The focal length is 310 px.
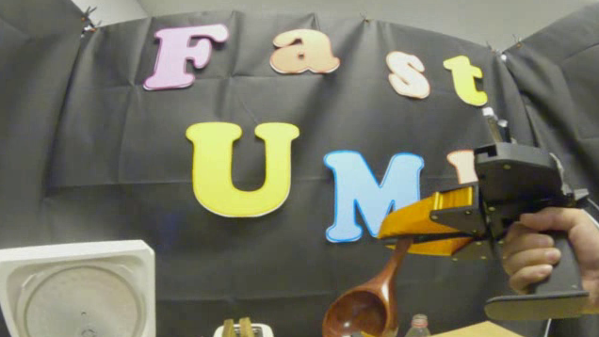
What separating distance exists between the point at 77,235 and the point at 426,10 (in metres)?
2.957

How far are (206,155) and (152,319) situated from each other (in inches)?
23.81

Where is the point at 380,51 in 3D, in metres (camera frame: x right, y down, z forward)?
(0.335, -0.553, 1.119)

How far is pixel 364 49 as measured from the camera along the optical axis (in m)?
1.109

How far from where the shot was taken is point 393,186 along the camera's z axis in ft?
3.167

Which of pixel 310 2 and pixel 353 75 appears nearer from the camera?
pixel 353 75

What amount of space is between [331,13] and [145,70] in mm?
805

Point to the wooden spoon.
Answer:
(365, 305)

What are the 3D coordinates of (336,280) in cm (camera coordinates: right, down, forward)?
(12.3, 39.9, 88.1)

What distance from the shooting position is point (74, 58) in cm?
90.5

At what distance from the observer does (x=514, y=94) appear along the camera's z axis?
3.734ft

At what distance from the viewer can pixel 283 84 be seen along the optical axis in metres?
1.021

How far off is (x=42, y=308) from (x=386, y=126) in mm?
1084

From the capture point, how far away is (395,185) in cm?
96.7

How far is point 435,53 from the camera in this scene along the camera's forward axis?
1.170 m

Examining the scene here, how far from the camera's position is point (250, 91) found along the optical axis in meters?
0.995

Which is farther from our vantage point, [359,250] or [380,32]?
[380,32]
